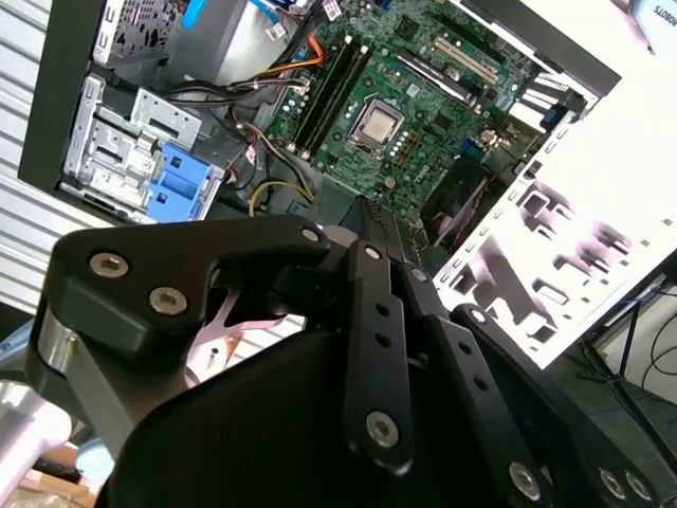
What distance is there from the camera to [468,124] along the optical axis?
522 millimetres

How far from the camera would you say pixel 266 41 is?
498mm

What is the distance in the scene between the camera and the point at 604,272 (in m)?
0.634

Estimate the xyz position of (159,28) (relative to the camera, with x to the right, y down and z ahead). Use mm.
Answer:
(-195, -243, 453)

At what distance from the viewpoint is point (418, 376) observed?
90 mm

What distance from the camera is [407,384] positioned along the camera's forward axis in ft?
0.248

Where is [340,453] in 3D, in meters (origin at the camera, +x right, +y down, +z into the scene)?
(0.000, 0.029, 0.061)

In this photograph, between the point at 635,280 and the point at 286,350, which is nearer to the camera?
the point at 286,350

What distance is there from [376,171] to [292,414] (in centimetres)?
50.9

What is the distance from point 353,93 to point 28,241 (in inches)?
21.20

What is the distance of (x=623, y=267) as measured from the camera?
0.633m

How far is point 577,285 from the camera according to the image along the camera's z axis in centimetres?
64.3

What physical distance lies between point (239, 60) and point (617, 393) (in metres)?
1.559

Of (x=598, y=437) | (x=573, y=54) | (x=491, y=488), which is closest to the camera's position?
(x=491, y=488)

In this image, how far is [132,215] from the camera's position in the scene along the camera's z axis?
42.7cm

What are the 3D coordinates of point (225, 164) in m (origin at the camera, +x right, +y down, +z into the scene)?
(-0.110, -0.085, 0.415)

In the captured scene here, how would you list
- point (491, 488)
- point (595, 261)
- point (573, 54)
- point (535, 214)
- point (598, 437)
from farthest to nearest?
1. point (595, 261)
2. point (535, 214)
3. point (573, 54)
4. point (598, 437)
5. point (491, 488)

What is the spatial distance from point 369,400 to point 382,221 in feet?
0.307

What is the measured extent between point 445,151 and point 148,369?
52.1 cm

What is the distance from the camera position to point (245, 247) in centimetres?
9.7

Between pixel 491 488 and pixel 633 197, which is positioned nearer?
pixel 491 488

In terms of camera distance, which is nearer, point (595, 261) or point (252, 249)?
point (252, 249)

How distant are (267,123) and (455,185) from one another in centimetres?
24.9
